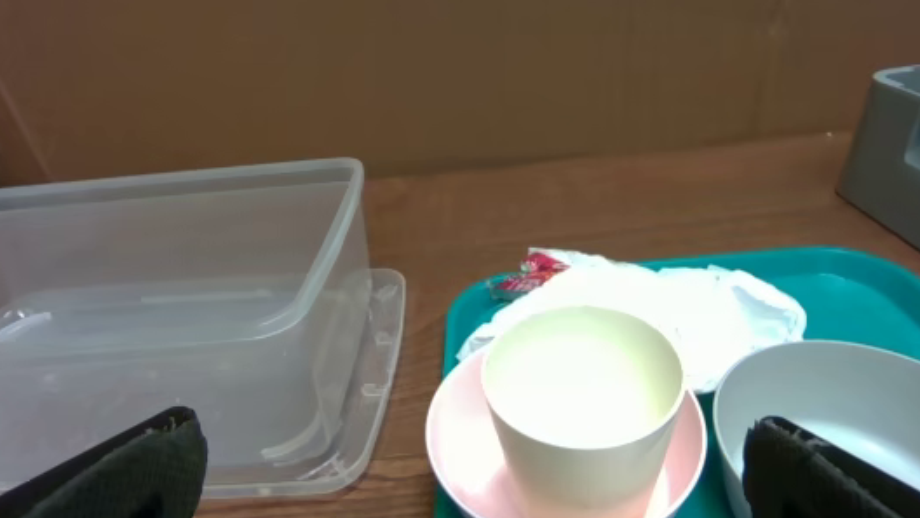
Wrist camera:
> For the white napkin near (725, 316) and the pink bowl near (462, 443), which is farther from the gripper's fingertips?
white napkin
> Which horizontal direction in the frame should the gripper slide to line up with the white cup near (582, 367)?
right
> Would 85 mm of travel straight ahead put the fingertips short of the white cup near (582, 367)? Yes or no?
Yes.
